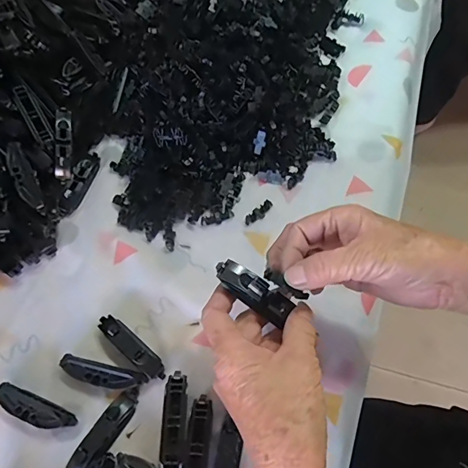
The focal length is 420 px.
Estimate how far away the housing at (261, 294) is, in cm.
30.5
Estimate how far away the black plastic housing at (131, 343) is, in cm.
39.2
